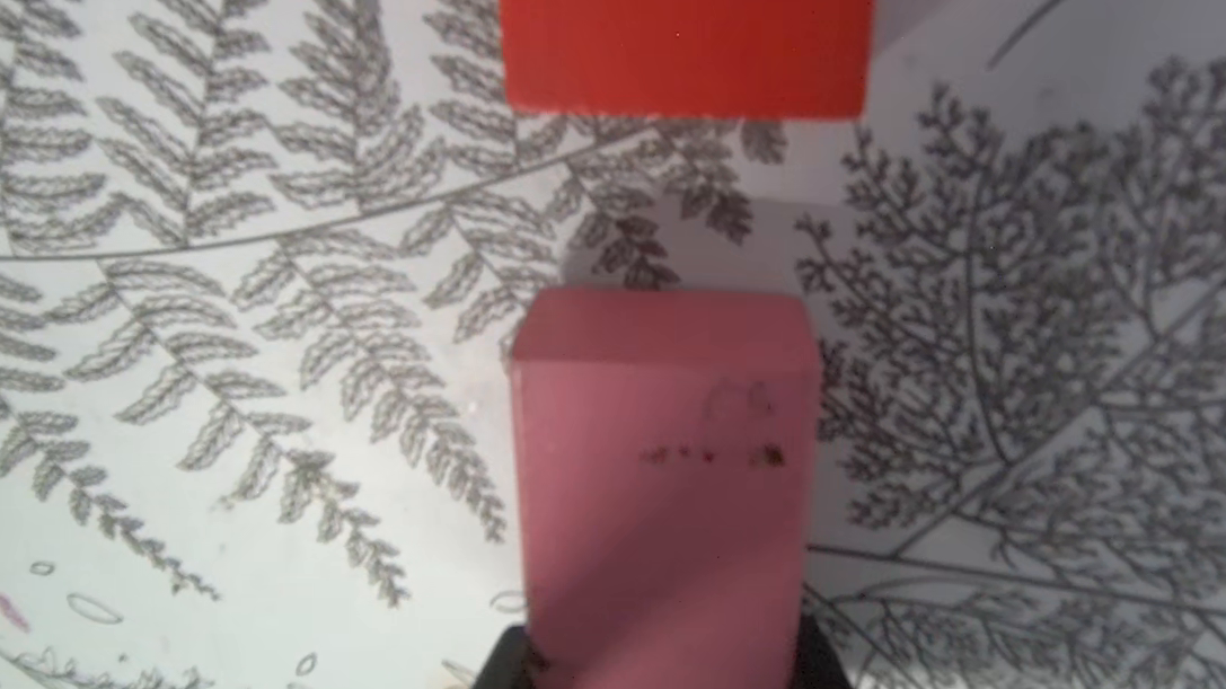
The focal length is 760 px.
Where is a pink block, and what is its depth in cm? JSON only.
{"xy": [664, 389], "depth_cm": 7.0}
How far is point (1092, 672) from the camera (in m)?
0.095
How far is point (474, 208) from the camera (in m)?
0.086
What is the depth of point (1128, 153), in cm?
7.4
